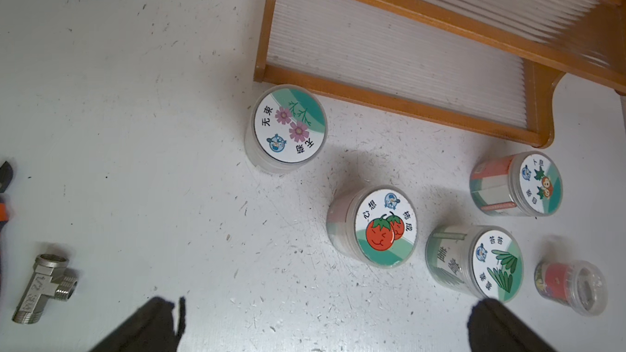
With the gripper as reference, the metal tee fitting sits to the left.
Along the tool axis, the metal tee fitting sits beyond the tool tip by 138 mm.
